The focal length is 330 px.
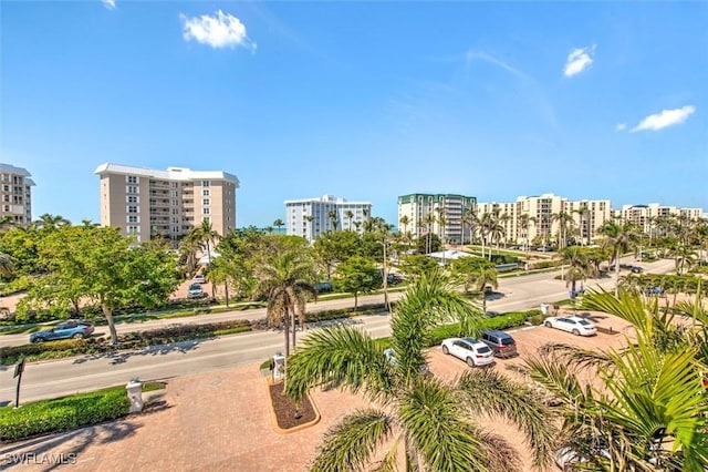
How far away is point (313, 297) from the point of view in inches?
651

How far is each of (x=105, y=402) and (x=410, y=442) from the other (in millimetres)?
13980

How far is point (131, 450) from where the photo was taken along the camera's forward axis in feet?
38.7

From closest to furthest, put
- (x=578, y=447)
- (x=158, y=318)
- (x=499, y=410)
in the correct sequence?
1. (x=578, y=447)
2. (x=499, y=410)
3. (x=158, y=318)

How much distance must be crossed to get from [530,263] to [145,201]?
8105 cm

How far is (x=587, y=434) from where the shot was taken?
4.54 metres

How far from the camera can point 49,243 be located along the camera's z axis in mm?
22578

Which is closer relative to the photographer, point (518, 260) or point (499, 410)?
point (499, 410)

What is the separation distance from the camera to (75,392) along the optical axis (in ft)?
53.1

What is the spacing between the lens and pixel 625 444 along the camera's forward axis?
3.82m

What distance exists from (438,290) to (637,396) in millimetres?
3858

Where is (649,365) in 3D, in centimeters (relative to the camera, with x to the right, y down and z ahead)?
(374, 163, 423)

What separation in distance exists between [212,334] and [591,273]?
33210mm

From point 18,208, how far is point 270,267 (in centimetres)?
9265

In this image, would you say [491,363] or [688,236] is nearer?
[491,363]

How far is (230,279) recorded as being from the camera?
103 ft

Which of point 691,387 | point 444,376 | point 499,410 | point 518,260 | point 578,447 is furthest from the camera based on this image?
point 518,260

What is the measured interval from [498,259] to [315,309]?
4474cm

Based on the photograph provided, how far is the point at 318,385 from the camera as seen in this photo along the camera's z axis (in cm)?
680

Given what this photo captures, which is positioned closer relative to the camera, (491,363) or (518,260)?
(491,363)

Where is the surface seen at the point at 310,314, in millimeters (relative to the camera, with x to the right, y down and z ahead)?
(-3800, 6783, 29125)

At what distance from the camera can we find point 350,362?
6828 mm

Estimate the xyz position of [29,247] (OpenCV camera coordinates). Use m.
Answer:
(-39.69, 1.42, 40.94)
